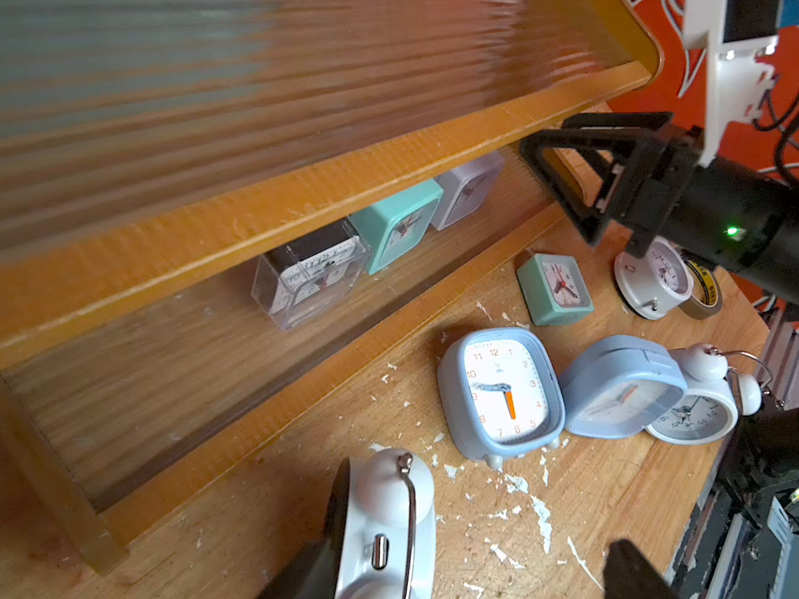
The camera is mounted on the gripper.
Measured only along the gripper's pointing direction, how far away from the fingertips is the teal clock @ (551,277) in mm?
=> Close to 323mm.
You're trying to reach the teal clock @ (551,277). Move left or right?
=> My answer: right.
